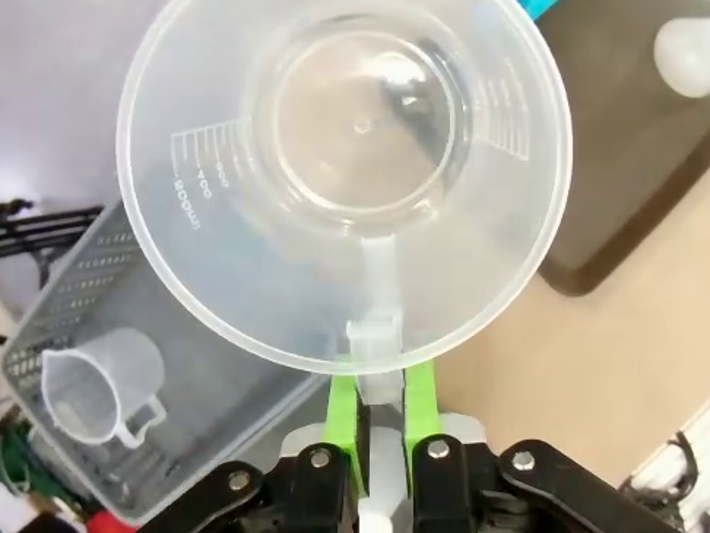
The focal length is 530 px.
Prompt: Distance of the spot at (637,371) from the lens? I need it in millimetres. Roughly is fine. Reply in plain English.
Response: Looking through the camera, the spot at (637,371) is about 511 millimetres away.

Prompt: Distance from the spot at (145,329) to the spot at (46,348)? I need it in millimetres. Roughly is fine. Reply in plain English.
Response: The spot at (46,348) and the spot at (145,329) are 120 millimetres apart.

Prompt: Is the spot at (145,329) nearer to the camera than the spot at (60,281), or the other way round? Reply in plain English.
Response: Out of the spot at (60,281) and the spot at (145,329), closest to the camera is the spot at (60,281).

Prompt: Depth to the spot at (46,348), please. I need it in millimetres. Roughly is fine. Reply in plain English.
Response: In this image, the depth of the spot at (46,348) is roughly 520 millimetres.

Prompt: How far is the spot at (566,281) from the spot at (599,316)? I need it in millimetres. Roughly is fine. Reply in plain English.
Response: In the real scene, the spot at (566,281) and the spot at (599,316) are separated by 64 millimetres, point to point.

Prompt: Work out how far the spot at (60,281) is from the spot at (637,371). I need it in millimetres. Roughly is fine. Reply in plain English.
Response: The direct distance between the spot at (60,281) and the spot at (637,371) works out to 590 millimetres.

